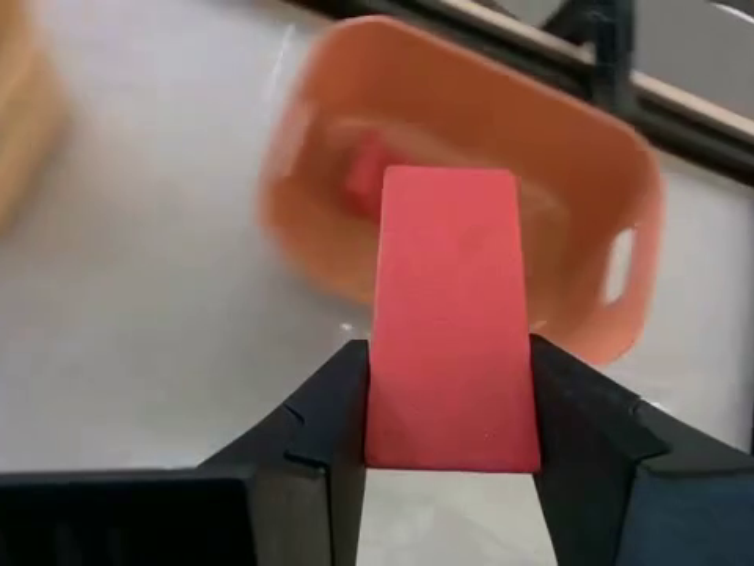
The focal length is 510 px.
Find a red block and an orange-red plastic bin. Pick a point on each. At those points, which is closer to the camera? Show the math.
Red block: pixel (451, 422), depth ≈ 8.6 cm
Orange-red plastic bin: pixel (393, 84), depth ≈ 21.1 cm
Depths: 8.6 < 21.1
Answer: red block
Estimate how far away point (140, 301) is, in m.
0.21
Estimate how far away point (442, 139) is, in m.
0.23
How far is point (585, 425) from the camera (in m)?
0.07
